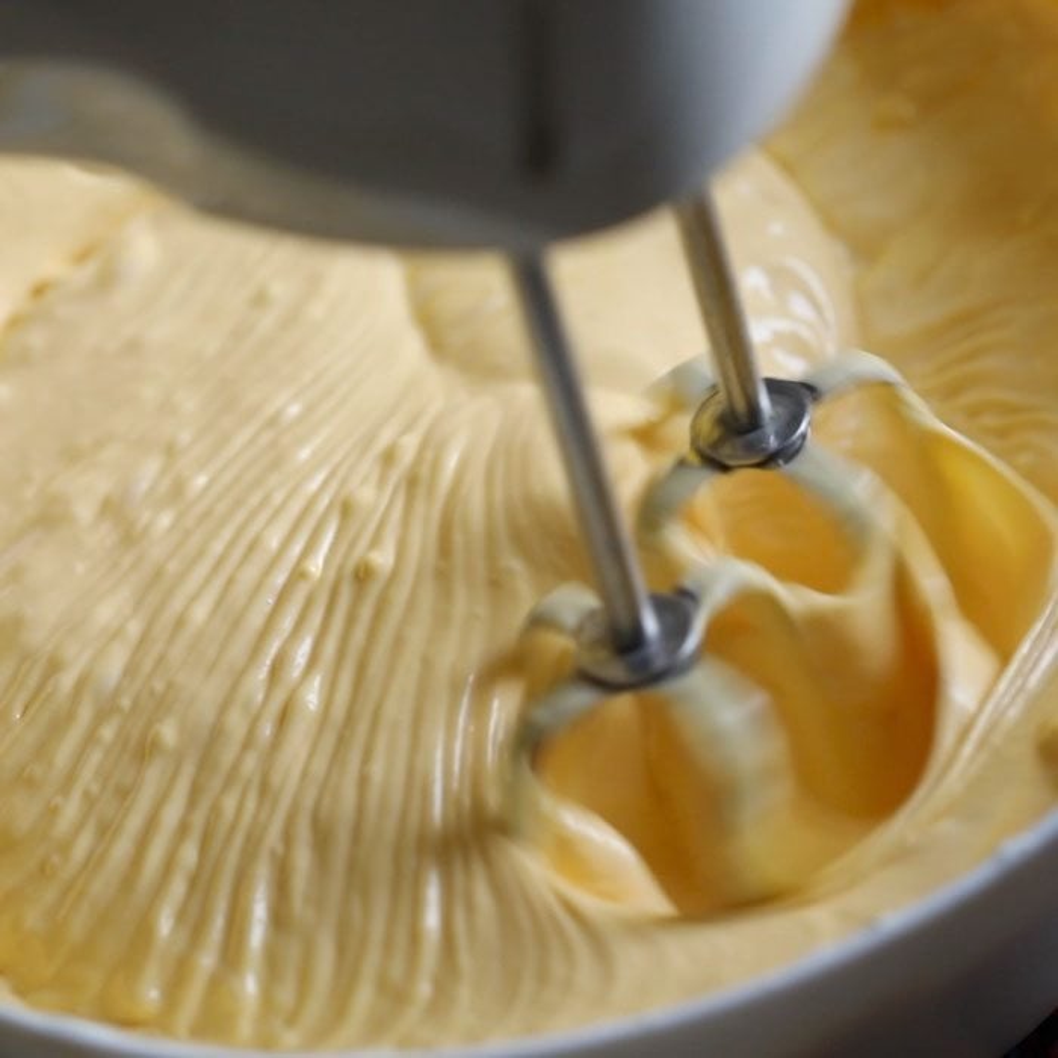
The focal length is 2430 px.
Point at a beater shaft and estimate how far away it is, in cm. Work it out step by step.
Location: (584, 466)
Opposite edges: (523, 257), (638, 650)
Apparent size = √((638 − 523)² + (650 − 257)²) = 409 px
True size ≈ 7.0 cm
Depth = focal length × true size ÷ apparent size = 2430 × 7.0 ÷ 409 = 41.6 cm
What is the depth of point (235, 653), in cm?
51.4
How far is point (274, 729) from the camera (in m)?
0.499
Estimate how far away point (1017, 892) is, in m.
0.400
